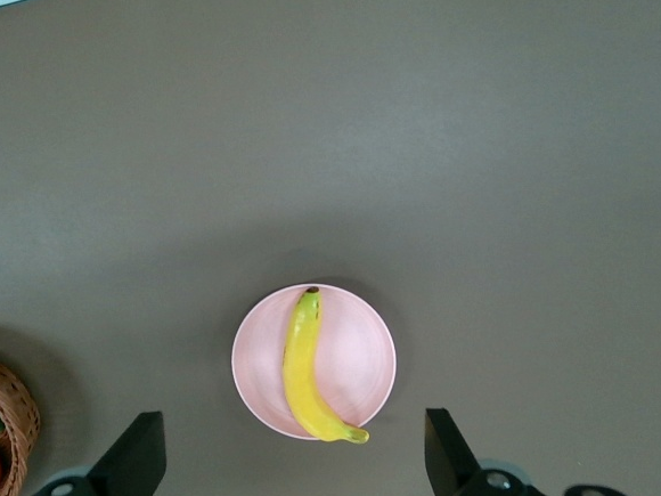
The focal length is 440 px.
I need to know if the banana at (303, 368) is closer than 40 inches to the camera.
=> yes
The point at (442, 399) — depth? In inches, please. Digits only.
=> 21.8
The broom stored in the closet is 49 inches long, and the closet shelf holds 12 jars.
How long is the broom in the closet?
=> The broom is 49 inches long.
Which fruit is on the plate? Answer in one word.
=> Banana
what is distance of the point at (290, 8) to the camera
In inches, please. Digits only.
=> 19.5
the depth at the point at (162, 303)? In inches, please. Digits only.
=> 21.4
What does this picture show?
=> A yellow banana lies on a round pink plate on a plain grey surface, with part of a woven basket at the left edge and black gripper fingers at the bottom.
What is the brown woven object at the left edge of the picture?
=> It looks like a wicker basket.
